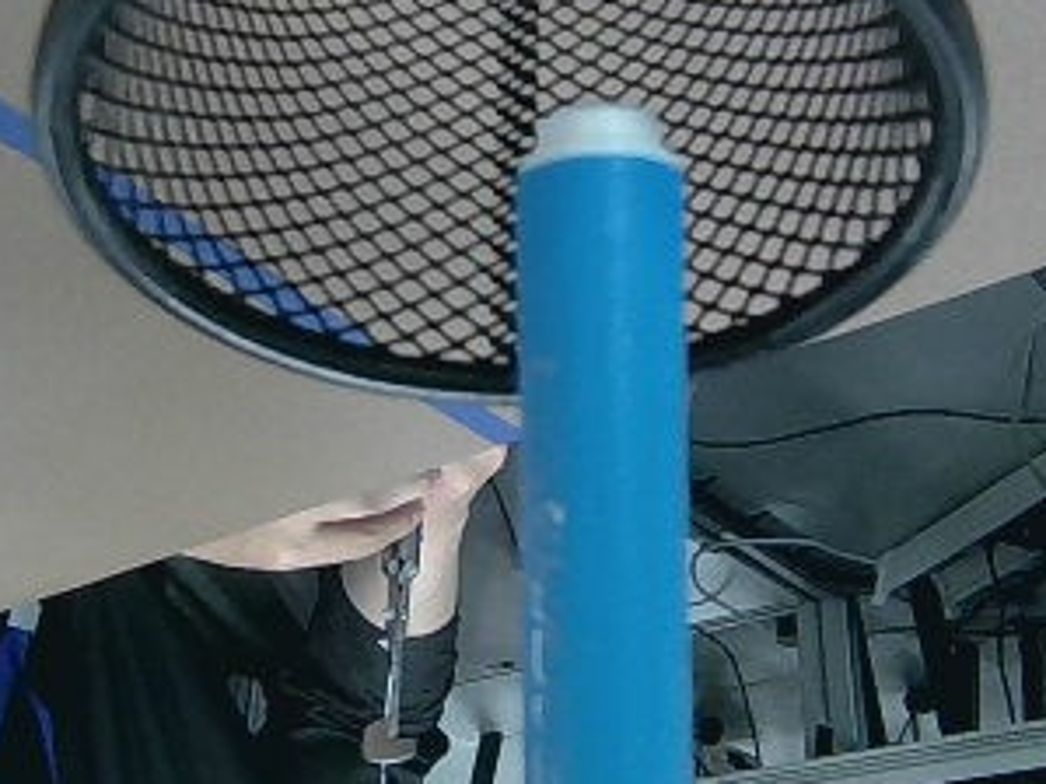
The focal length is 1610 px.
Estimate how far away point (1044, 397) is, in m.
1.92
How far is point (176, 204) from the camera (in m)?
0.18
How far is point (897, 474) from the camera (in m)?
2.10
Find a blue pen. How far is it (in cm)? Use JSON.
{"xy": [610, 687], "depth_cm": 12.7}
